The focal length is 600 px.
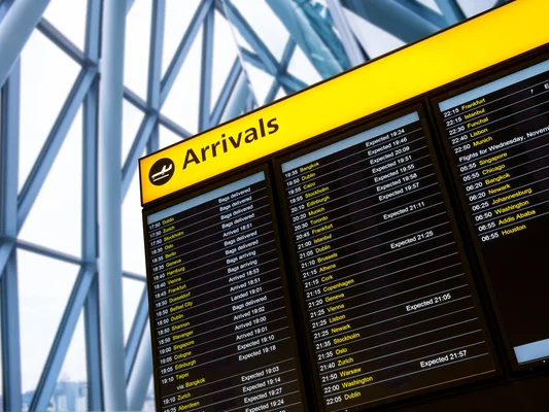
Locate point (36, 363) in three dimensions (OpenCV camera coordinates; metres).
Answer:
(-4.07, 2.69, 10.41)

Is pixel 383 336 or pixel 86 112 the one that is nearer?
pixel 383 336

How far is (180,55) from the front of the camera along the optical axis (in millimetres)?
15941

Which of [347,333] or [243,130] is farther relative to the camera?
[243,130]

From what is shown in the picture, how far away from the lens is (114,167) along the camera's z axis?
10.8m

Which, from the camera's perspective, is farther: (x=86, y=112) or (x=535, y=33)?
(x=86, y=112)

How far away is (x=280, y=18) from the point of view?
954cm

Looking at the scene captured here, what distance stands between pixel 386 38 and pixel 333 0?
3.75 ft

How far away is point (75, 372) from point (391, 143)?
1034 cm

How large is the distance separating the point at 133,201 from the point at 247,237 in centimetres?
1174

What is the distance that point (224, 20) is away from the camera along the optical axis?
699 inches

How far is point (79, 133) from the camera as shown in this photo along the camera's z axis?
40.3 ft

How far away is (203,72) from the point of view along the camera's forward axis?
1746 cm

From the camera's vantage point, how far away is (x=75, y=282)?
12254mm

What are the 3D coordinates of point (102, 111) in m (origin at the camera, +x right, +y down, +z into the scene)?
(-3.04, -1.67, 10.75)

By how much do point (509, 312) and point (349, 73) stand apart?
1568 millimetres

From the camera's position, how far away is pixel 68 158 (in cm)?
1198

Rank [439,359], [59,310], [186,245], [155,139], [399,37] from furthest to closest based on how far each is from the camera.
[155,139] > [59,310] > [399,37] > [186,245] > [439,359]

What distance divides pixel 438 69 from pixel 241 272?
1.49 metres

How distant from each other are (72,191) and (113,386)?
4257mm

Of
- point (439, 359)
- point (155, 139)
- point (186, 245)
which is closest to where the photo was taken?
point (439, 359)

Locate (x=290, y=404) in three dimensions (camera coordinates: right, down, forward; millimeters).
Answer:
(78, 942, 2870)

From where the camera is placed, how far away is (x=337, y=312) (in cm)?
293
